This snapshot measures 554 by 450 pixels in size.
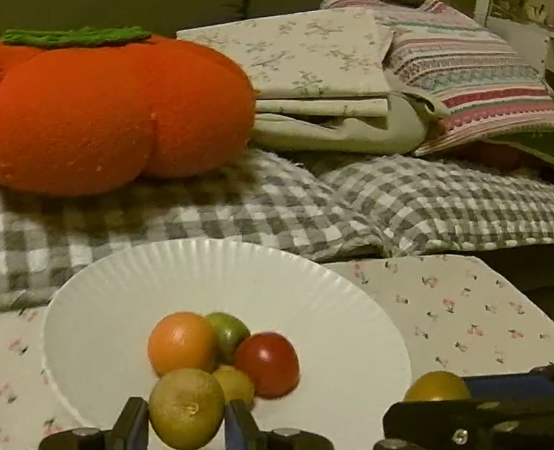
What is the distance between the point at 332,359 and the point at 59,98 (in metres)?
0.248

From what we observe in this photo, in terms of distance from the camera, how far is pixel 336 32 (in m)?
0.663

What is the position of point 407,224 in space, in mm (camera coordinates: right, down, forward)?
(136, -3, 500)

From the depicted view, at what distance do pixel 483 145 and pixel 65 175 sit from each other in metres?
0.608

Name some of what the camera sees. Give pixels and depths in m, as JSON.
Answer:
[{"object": "green-brown tomato", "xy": [434, 387], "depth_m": 0.169}, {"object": "orange fruit", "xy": [182, 343], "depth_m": 0.254}, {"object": "white ribbed plate", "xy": [127, 307], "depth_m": 0.296}, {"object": "orange pumpkin cushion", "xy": [68, 109], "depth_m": 0.304}, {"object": "red tomato", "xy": [267, 364], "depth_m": 0.267}, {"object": "yellow-green citrus", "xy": [186, 409], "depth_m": 0.134}]

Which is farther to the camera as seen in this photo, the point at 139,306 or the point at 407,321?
the point at 407,321

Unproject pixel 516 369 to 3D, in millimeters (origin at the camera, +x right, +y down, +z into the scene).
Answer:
(197, 106, 349)

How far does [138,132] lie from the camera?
0.335 meters

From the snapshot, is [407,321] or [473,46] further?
[473,46]

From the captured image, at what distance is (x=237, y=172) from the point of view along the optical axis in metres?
0.467

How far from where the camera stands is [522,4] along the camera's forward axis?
4.850 ft

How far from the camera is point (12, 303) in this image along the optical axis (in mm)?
289

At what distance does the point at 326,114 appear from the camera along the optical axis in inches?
23.52

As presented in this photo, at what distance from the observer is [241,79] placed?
0.425 metres

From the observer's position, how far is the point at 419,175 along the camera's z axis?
0.585 metres

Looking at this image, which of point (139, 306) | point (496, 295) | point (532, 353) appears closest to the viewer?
point (139, 306)

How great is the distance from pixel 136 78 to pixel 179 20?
49.9 cm

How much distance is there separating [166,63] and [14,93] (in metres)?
0.129
